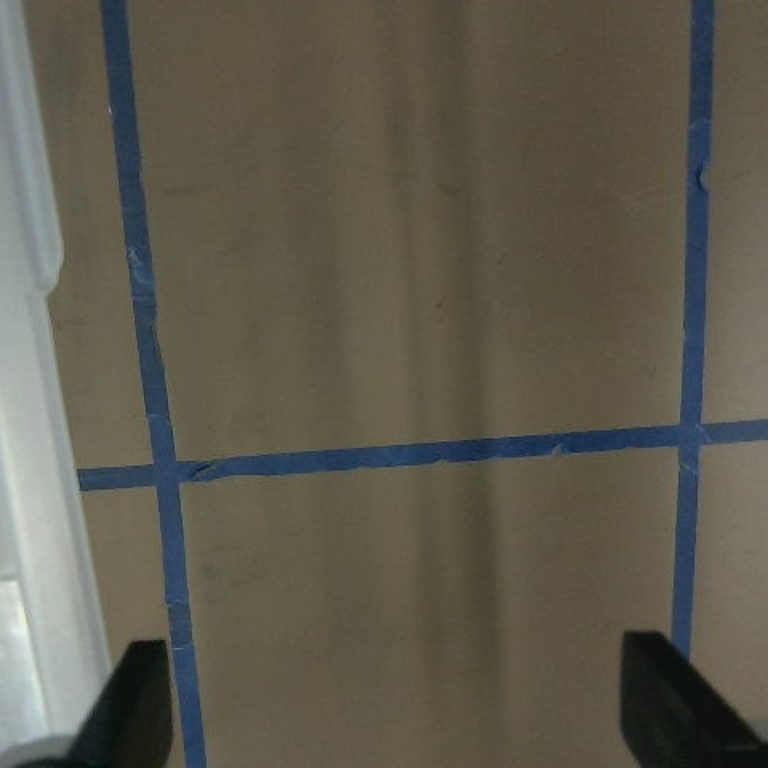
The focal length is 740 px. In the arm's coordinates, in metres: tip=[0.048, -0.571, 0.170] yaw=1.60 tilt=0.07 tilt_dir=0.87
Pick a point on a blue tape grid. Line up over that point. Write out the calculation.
Blue tape grid: pixel (156, 482)
Going straight down, the gripper lands at: (343, 462)
Error right in the picture ~ -0.083 m
Error up in the picture ~ -0.007 m
Picture right, in the arm's axes = (cos(yaw), sin(yaw)) = (cos(1.60), sin(1.60)) = (-0.029, 1.000)
Picture up, in the arm's axes = (-sin(yaw), cos(yaw)) = (-1.000, -0.029)
Move = error right * picture right + error up * picture up = -0.083 * (-0.029, 1.000) + (-0.007) * (-1.000, -0.029) = (0.009, -0.083) m
Target = tip + move = (0.048, -0.571) + (0.009, -0.083) = (0.057, -0.654) m
Length of the move = sqrt(0.009**2 + (-0.083)**2) = 0.083 m
Lined up already (within 0.02 m)? 0.083 >= 0.02, so no
